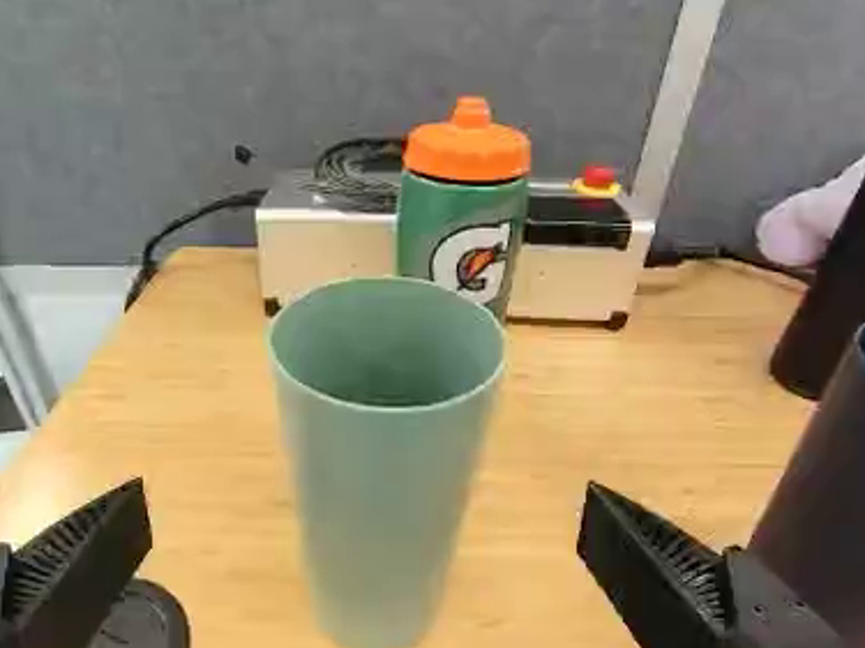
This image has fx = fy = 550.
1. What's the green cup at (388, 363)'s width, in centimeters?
about 6.9 cm
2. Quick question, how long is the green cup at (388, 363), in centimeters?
about 16.6 cm
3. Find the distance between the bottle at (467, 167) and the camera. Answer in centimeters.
about 28.9 cm
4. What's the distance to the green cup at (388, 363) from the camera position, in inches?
about 10.3 in
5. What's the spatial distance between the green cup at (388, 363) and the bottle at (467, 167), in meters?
about 0.116 m
